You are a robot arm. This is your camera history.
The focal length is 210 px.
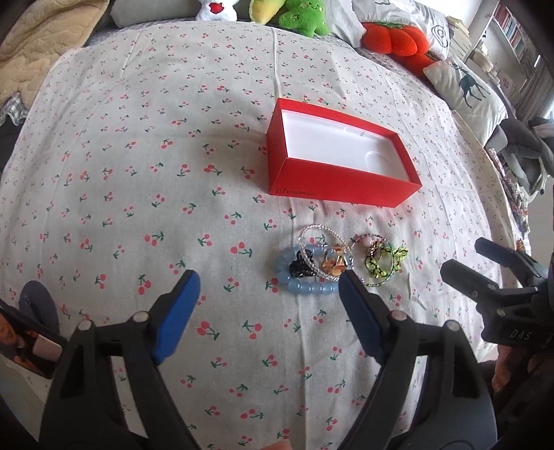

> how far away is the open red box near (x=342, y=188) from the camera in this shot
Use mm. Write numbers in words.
two hundred seven millimetres
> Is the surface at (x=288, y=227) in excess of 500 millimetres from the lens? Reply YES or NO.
NO
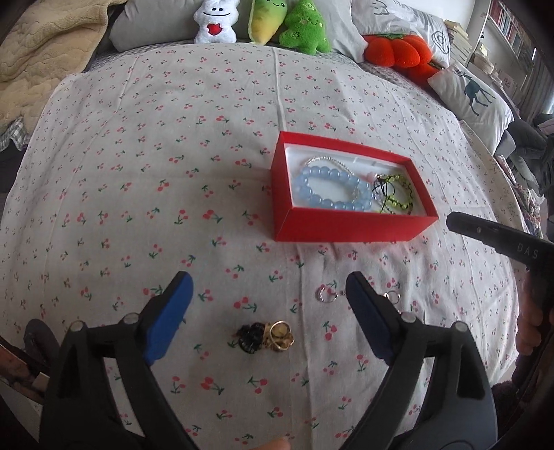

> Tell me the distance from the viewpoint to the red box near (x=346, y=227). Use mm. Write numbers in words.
one hundred seventy-eight millimetres
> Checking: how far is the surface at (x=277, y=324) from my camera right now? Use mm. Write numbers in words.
one hundred fifty-five millimetres
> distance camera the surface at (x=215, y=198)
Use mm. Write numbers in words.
two hundred four millimetres
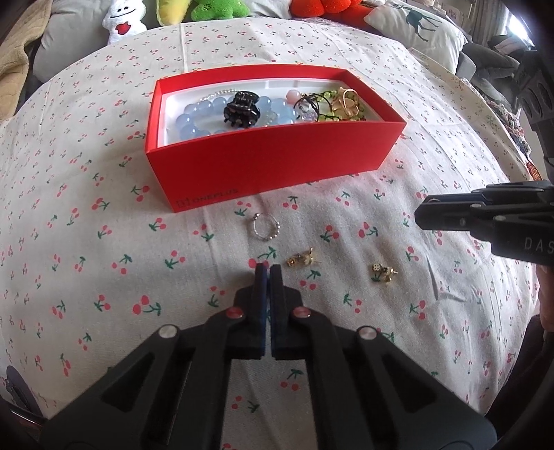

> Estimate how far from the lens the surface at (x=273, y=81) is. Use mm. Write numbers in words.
one hundred fifty-six millimetres
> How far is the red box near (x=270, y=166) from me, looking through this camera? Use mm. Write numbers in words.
one hundred twenty-five millimetres
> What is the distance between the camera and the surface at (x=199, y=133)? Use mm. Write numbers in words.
one hundred seventeen millimetres
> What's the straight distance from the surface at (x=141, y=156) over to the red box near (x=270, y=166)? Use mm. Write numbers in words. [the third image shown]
one hundred ten millimetres
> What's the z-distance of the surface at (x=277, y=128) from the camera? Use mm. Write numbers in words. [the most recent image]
one hundred two millimetres
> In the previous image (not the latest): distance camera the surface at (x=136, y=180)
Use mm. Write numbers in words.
two hundred millimetres
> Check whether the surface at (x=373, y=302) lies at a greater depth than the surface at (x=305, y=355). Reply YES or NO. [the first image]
NO
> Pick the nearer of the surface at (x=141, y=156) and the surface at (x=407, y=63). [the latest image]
the surface at (x=141, y=156)
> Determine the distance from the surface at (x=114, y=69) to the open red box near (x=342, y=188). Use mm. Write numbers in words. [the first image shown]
four hundred sixty millimetres
